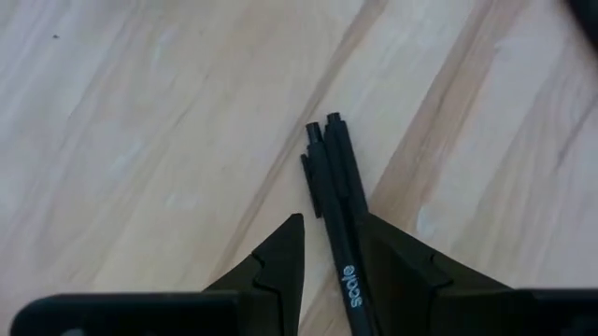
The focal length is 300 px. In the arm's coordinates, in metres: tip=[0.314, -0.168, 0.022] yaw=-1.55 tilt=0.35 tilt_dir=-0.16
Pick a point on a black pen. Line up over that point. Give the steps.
Black pen: pixel (329, 162)
Where the gripper would land: (321, 215)
Error right in the image ≈ 0.003 m
Error up in the image ≈ 0.023 m
Image right, in the arm's axes = (cos(yaw), sin(yaw)) = (cos(-1.55), sin(-1.55)) = (0.021, -1.000)
Image up, in the arm's axes = (-sin(yaw), cos(yaw)) = (1.000, 0.021)
Move = error right × image right + error up × image up = 0.003 × (0.021, -1.000) + 0.023 × (1.000, 0.021) = (0.023, -0.003) m
Goal = tip + move = (0.314, -0.168) + (0.023, -0.003) = (0.337, -0.171) m
Distance to move = √(0.023² + (-0.003)²) = 0.023 m
Already lined up (within 0.02 m)? 0.023 ≥ 0.02, so no
